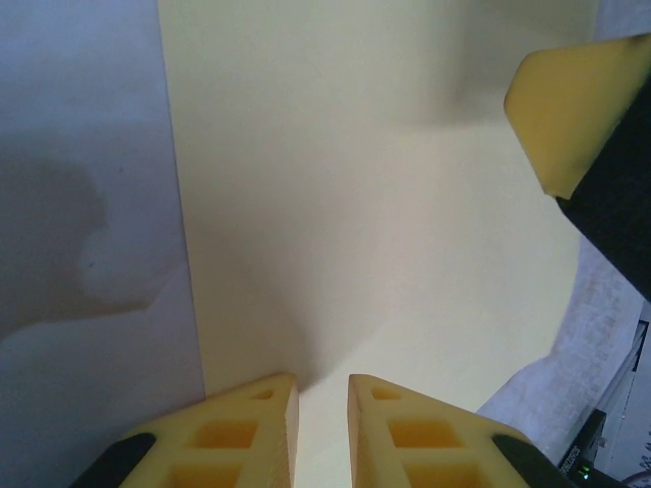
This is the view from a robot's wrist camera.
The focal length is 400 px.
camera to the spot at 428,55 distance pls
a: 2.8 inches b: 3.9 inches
b: 3.9 inches
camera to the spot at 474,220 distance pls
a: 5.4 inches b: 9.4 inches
a: 5.4 inches
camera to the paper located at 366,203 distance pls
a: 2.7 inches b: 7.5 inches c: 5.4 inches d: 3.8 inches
d: 3.8 inches
